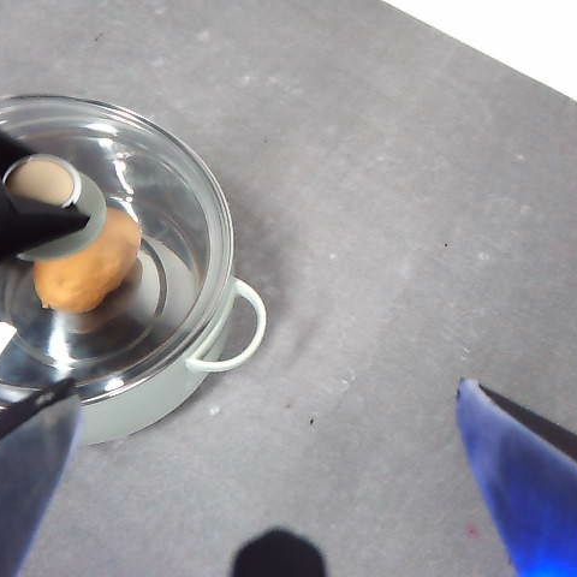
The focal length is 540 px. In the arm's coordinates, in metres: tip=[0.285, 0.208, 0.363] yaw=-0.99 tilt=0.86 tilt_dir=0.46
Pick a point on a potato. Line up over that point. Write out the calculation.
Potato: at (88, 262)
Where the gripper would land: (201, 516)
Error right in the picture ≈ -0.100 m
Error up in the picture ≈ 0.164 m
Picture right, in the arm's axes = (cos(yaw), sin(yaw)) = (cos(-0.99), sin(-0.99)) = (0.549, -0.836)
Picture up, in the arm's axes = (-sin(yaw), cos(yaw)) = (0.836, 0.549)
Move = error right × picture right + error up × picture up = -0.100 × (0.549, -0.836) + 0.164 × (0.836, 0.549) = (0.082, 0.174) m
Target = tip + move = (0.285, 0.208) + (0.082, 0.174) = (0.367, 0.382) m
Length of the move = √(0.082² + 0.174²) = 0.192 m
Lined up to begin with (within 0.02 m)? 0.192 ≥ 0.02, so no
